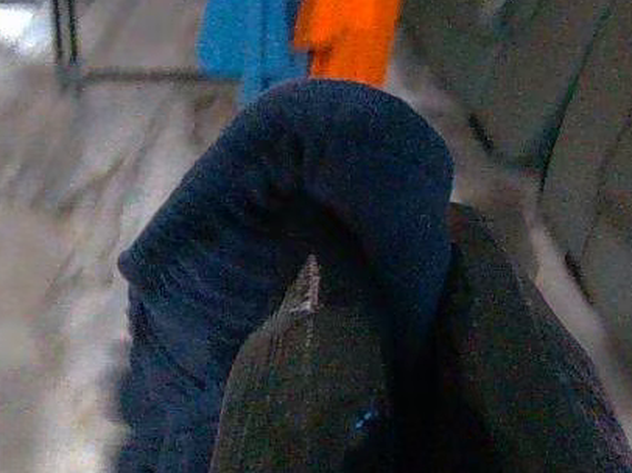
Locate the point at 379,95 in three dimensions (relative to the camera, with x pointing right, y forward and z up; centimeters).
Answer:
(0.8, 7.5, 1.7)

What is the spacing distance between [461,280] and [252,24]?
0.68 meters

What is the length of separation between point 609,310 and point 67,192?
906mm

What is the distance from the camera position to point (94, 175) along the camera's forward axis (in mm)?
1127

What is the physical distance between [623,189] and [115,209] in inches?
31.56

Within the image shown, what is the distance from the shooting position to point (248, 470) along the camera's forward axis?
5.8 centimetres

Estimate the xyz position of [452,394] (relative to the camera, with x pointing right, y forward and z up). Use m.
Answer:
(0.014, 0.063, -0.016)

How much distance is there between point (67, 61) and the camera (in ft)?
4.05

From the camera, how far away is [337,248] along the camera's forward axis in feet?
0.24

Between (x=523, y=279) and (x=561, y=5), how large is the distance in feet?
3.52

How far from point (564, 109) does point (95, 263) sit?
818mm

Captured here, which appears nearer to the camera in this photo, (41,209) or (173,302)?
(173,302)

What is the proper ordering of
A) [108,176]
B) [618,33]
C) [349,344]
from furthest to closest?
[108,176]
[618,33]
[349,344]

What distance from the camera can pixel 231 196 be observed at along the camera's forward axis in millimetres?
91

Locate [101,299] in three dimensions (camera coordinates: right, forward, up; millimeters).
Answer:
(-316, 956, -91)

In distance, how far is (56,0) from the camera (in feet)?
3.91

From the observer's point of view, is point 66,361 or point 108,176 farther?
point 108,176

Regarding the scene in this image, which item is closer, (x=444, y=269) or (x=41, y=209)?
(x=444, y=269)

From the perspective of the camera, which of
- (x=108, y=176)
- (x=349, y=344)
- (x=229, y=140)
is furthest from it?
(x=108, y=176)

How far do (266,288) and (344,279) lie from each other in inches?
1.25

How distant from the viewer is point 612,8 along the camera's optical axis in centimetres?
88.7

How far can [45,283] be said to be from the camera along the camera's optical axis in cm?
95.9

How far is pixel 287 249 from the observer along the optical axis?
0.281ft
